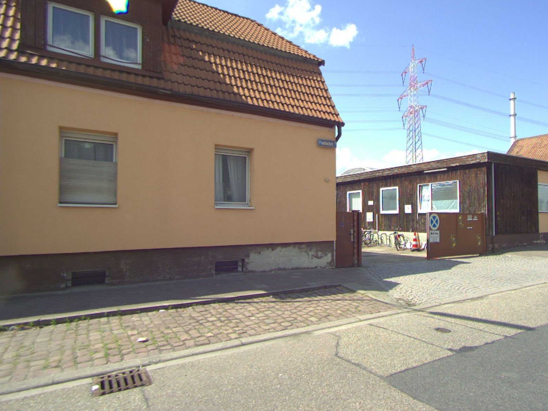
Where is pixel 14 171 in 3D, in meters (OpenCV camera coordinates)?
(-4.68, -0.58, 6.43)

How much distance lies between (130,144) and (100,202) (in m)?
1.31

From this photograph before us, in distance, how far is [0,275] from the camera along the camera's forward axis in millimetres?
6320

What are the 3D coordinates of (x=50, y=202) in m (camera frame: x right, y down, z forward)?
(-4.20, -0.05, 6.67)

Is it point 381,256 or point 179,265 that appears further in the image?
point 381,256

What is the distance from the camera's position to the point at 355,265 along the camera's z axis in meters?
10.2

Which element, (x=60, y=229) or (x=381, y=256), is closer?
(x=60, y=229)

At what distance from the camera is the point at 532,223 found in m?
16.1

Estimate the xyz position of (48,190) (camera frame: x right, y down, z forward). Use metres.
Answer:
(-4.24, -0.28, 6.65)

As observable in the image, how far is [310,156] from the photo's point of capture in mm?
9557

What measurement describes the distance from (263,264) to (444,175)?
11.1 meters

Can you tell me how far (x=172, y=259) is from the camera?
7801mm

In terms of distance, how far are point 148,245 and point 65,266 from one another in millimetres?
1525

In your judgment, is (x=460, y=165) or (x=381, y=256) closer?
(x=381, y=256)

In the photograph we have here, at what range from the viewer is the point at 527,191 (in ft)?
52.1

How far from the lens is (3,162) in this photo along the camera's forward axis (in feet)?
20.8

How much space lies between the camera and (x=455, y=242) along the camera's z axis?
13.2m

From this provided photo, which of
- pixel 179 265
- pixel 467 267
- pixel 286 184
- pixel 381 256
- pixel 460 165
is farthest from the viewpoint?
pixel 460 165

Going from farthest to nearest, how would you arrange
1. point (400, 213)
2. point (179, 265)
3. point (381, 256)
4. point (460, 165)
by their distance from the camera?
point (400, 213), point (460, 165), point (381, 256), point (179, 265)

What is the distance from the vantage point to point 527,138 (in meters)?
37.2

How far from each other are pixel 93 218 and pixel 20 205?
3.88 ft

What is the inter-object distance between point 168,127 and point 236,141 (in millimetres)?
1625

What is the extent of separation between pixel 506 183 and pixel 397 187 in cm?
499
